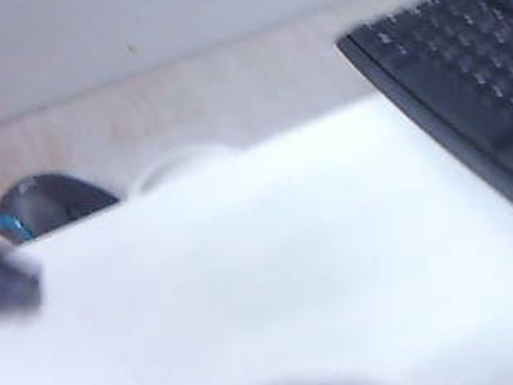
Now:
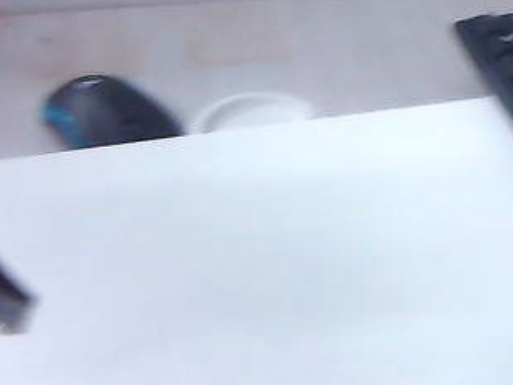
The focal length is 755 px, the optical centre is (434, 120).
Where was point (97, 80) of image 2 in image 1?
[34, 181]
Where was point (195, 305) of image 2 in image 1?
[163, 340]
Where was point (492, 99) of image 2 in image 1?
[382, 96]
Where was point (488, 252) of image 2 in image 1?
[400, 224]
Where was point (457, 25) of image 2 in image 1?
[345, 39]
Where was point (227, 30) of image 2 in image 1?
[143, 102]
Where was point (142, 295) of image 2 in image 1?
[116, 345]
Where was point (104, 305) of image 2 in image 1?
[85, 363]
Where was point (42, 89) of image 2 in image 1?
out of view
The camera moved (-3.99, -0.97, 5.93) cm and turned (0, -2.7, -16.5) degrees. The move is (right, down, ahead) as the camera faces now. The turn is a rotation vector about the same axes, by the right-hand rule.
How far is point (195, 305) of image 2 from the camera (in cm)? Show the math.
Same point in image 1: (163, 340)
Lens distortion: small
Corrected for the turn = (163, 340) rotated by (0, 2.7, 16.5) degrees = (152, 257)
Parallax in y = 257 - 305 = -48 px
Pixels from centre = 257 - 120 = 137 px
Depth = (focal length * move down - pixels from centre * move ahead) / parallax = (755 * (-0.97) - 137 * 5.93) / (-48) = (-732.35 - 812.41) / (-48) = -1544.76 / (-48) = 32.2 cm
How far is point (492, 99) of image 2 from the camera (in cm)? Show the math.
Same point in image 1: (382, 96)
Lens distortion: small
Corrected for the turn = (382, 96) rotated by (0, 2.7, 16.5) degrees = (426, 87)
Parallax in x = 426 - 492 = -66 px
Pixels from centre = 426 - 434 = -8 px
Depth = (focal length * move right - pixels from centre * move ahead) / parallax = (755 * (-3.99) - (-8) * 5.93) / (-66) = (-3012.45 - (-47.44)) / (-66) = -2965.01 / (-66) = 44.9 cm
